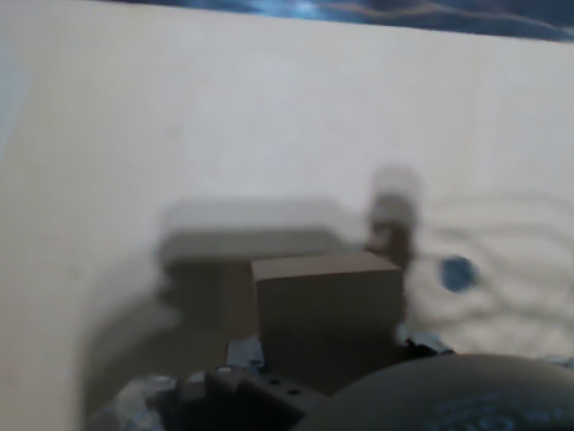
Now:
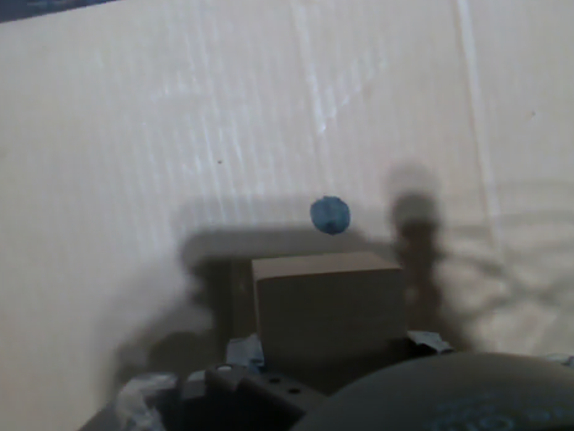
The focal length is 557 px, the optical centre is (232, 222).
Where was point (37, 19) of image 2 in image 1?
[243, 16]
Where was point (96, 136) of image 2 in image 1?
[264, 139]
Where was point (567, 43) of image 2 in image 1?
out of view
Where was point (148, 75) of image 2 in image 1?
[329, 96]
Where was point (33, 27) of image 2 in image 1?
[237, 23]
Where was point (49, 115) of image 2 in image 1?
[227, 108]
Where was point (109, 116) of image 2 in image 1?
[281, 124]
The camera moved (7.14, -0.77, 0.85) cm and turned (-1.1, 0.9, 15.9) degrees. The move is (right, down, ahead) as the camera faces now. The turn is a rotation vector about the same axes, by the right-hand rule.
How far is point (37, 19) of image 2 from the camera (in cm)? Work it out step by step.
Same point in image 1: (243, 16)
Lens distortion: small
Corrected for the turn = (243, 16) rotated by (1.1, -0.9, -15.9) degrees = (176, 10)
Shift in x = 176 - 37 = 139 px
Pixels from centre = 176 - 232 = -56 px
Depth = (focal length · move right - pixels from centre · move ahead) / shift = (557 · 7.14 - (-56) · 0.85) / 139 = (3976.98 - (-47.6)) / 139 = 4024.58 / 139 = 29.0 cm
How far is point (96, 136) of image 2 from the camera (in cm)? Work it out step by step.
Same point in image 1: (264, 139)
Lens distortion: small
Corrected for the turn = (264, 139) rotated by (1.1, -0.9, -15.9) degrees = (230, 124)
Shift in x = 230 - 96 = 134 px
Pixels from centre = 230 - 232 = -2 px
Depth = (focal length · move right - pixels from centre · move ahead) / shift = (557 · 7.14 - (-2) · 0.85) / 134 = (3976.98 - (-1.7)) / 134 = 3978.68 / 134 = 29.7 cm
